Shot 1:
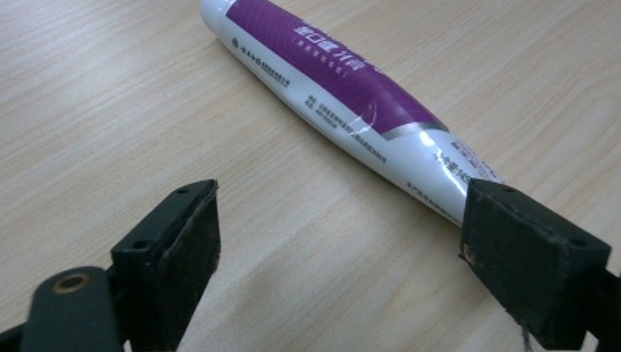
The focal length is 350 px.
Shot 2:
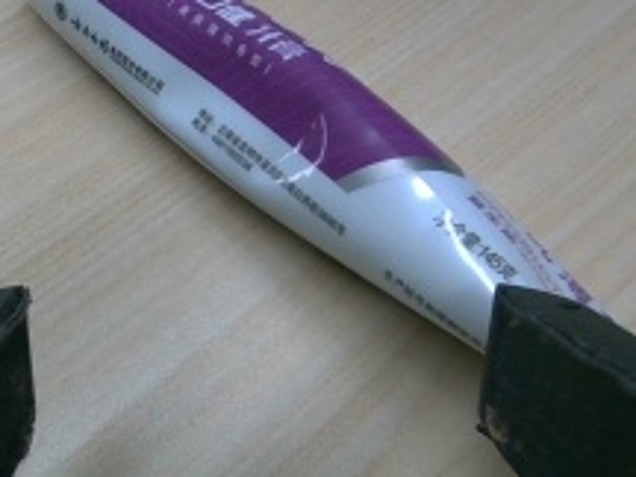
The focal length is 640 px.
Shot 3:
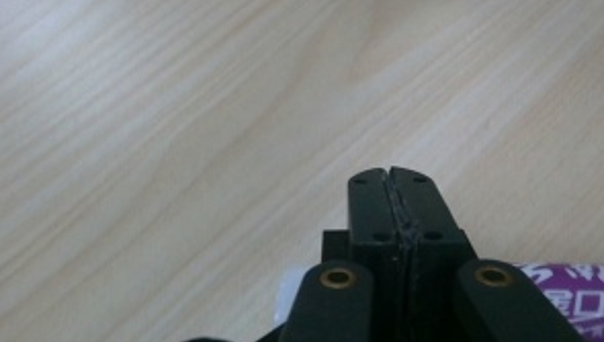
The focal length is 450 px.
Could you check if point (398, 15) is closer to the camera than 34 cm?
yes
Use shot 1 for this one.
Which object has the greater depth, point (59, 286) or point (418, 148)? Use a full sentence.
Checking point (59, 286) against point (418, 148), the farther from the camera turns out to be point (418, 148).
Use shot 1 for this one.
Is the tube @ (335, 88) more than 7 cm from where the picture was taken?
yes
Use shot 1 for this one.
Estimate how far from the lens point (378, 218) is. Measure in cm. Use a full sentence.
The distance from the camera to point (378, 218) comes out to 13.6 cm.
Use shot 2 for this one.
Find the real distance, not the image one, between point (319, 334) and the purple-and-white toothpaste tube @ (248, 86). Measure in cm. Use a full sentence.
As the crow flies, point (319, 334) to the purple-and-white toothpaste tube @ (248, 86) is 5.6 cm.
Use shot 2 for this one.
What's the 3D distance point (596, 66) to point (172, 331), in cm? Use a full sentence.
Taking depth into account, point (596, 66) and point (172, 331) are 13.8 cm apart.
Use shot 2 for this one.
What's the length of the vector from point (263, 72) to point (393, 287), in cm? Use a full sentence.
The real-world distance between point (263, 72) and point (393, 287) is approximately 5.4 cm.
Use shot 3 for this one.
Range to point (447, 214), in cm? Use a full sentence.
Seen from the camera, point (447, 214) lies at a depth of 8.5 cm.
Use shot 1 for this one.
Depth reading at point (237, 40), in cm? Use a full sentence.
The distance from the camera to point (237, 40) is 16.4 cm.
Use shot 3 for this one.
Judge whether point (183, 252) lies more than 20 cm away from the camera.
no
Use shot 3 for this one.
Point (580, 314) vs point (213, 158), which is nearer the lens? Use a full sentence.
Of point (580, 314) and point (213, 158), the camera is closer to point (580, 314).
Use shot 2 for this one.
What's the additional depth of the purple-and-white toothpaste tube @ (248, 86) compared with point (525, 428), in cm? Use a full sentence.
Relative to the camera, the purple-and-white toothpaste tube @ (248, 86) is deeper than point (525, 428) by 5.3 cm.
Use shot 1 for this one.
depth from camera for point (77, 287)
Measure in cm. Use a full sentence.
Point (77, 287) appears at a camera distance of 6.1 cm.
